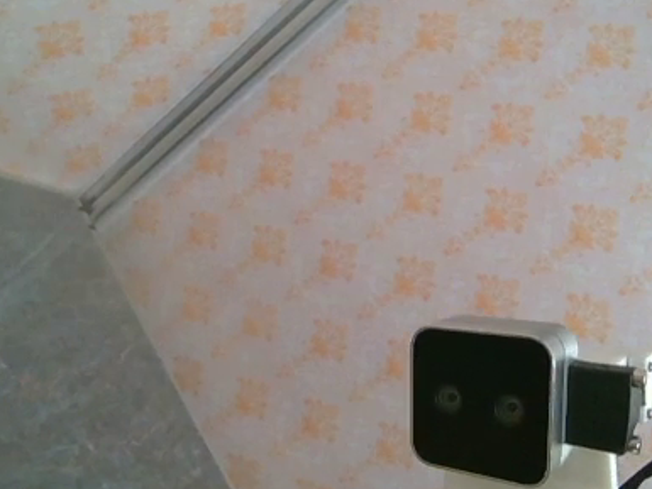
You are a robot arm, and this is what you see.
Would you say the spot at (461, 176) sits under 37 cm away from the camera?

no

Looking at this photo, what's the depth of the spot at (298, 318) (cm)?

79.2 cm

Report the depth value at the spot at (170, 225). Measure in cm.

88.2 cm

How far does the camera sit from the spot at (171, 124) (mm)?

871 mm

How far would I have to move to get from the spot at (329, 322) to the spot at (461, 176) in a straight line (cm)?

22.3 cm

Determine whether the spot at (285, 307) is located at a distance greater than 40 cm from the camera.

yes

